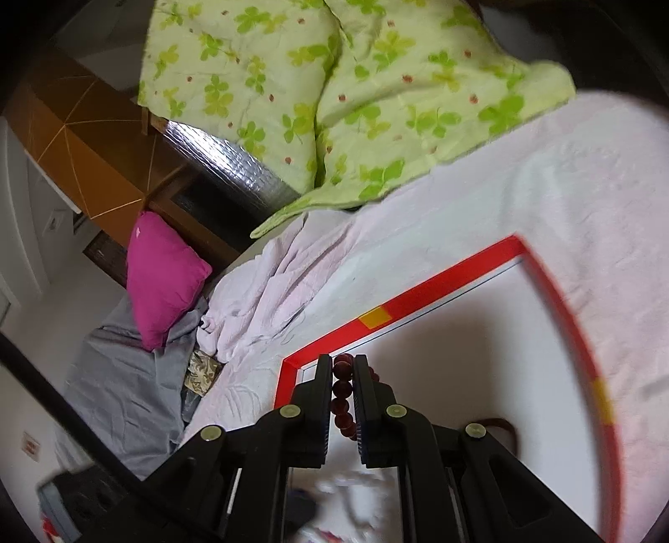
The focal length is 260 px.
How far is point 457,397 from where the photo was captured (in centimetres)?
14.8

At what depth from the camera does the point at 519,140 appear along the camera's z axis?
23.9 cm

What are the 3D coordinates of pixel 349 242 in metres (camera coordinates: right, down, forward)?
(0.017, -0.084, 0.410)

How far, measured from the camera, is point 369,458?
67 mm

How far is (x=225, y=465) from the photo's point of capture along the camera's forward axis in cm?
6.1

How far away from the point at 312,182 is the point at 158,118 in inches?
27.93

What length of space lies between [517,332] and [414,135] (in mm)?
431

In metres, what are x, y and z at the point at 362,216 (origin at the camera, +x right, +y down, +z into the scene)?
(0.040, -0.130, 0.415)

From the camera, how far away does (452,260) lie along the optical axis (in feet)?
0.758

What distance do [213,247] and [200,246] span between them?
0.045 meters

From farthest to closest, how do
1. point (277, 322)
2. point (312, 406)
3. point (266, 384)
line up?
1. point (277, 322)
2. point (266, 384)
3. point (312, 406)

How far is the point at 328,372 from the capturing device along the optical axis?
109 mm

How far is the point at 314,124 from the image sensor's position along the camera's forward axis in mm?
541

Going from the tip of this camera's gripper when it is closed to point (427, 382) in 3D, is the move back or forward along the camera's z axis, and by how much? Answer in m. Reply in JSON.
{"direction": "forward", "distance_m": 0.041}

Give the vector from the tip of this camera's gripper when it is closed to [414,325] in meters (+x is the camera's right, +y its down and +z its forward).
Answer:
(0.062, -0.011, 0.078)

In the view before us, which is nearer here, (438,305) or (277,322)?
(438,305)

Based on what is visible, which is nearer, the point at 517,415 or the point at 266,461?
the point at 266,461

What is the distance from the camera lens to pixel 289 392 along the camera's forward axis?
26.7cm

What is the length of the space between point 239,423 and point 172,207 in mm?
718

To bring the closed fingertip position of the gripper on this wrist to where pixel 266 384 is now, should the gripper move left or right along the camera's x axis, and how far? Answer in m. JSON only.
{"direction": "left", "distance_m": 0.106}

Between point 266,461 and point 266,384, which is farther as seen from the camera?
point 266,384

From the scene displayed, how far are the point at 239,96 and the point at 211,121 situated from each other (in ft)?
0.424

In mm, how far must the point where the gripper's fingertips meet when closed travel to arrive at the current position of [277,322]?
327

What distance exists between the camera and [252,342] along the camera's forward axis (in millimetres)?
486

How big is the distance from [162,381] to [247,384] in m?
0.384

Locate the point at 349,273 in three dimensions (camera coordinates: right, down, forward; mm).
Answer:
(15, -30, 367)

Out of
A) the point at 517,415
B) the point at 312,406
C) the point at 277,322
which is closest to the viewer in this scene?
the point at 312,406
